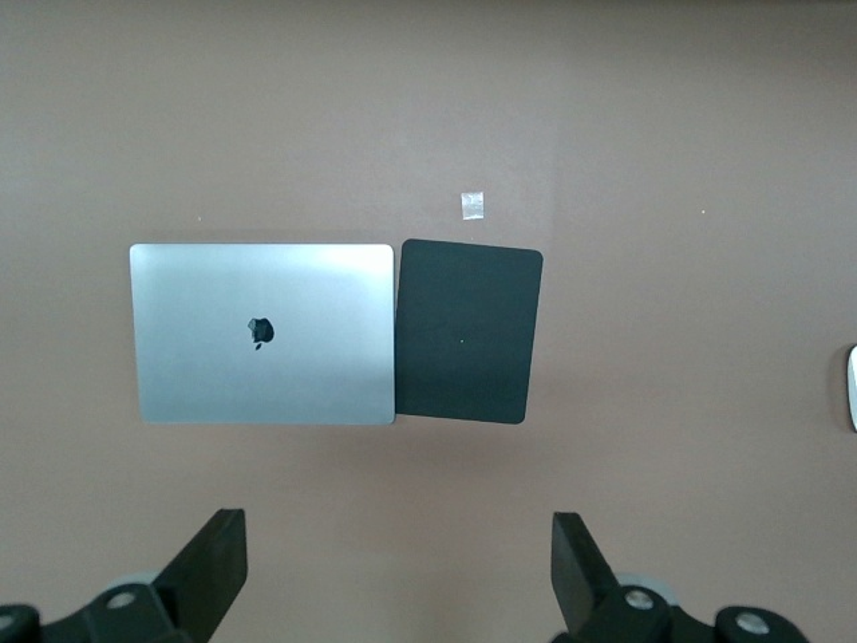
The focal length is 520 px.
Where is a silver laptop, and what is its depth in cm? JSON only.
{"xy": [255, 334], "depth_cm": 59.8}
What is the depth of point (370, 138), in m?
0.584
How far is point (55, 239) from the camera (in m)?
0.598
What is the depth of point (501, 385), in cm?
61.7
